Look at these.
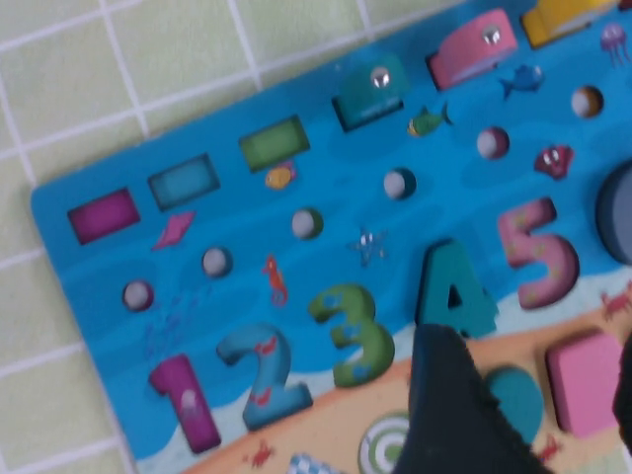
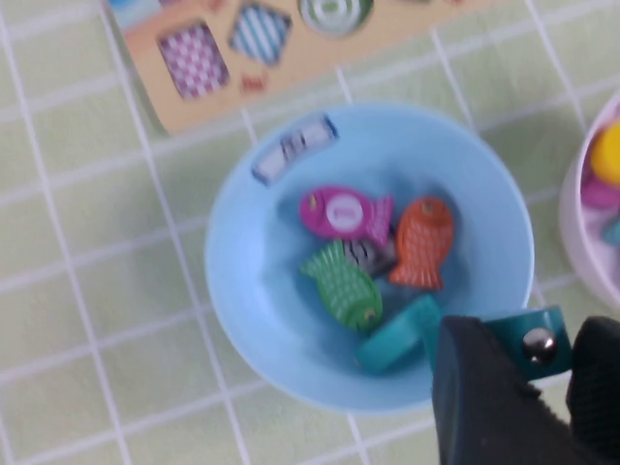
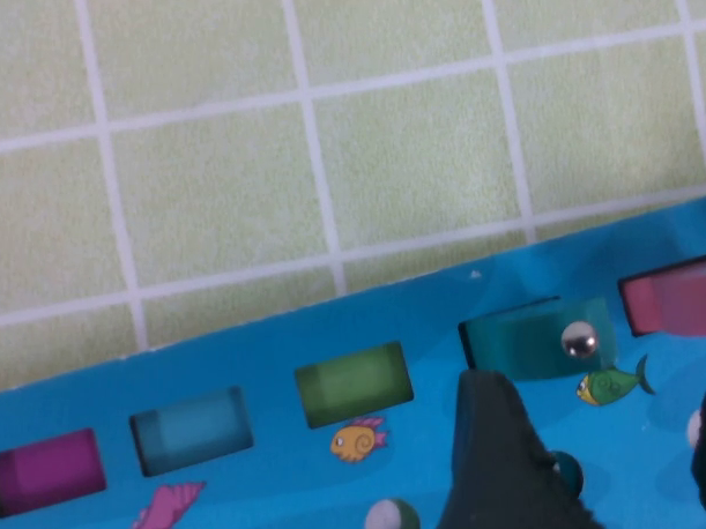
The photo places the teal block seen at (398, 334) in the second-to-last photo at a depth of 231 mm.
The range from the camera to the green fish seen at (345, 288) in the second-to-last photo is 241 mm.
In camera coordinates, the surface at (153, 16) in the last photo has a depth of 174 mm.
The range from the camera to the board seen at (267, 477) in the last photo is 159 mm.
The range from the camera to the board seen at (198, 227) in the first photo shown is 233 mm.
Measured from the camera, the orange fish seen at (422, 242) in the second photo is 244 mm away.
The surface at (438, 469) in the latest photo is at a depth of 161 mm.
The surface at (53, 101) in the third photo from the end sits 238 mm from the camera.
